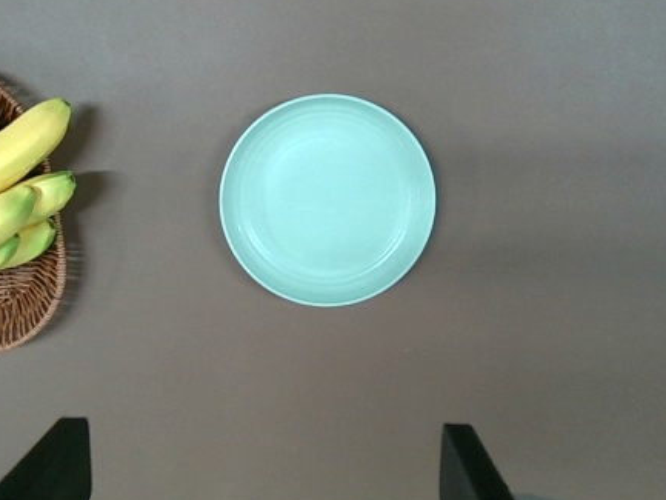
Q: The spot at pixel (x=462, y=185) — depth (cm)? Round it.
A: 57 cm
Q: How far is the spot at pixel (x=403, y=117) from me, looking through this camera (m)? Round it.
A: 0.56 m
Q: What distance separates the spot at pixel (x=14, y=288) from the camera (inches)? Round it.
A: 23 in
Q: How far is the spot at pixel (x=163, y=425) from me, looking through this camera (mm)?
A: 634 mm
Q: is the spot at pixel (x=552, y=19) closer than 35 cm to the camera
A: No
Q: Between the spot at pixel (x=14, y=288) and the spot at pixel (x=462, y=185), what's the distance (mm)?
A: 452 mm
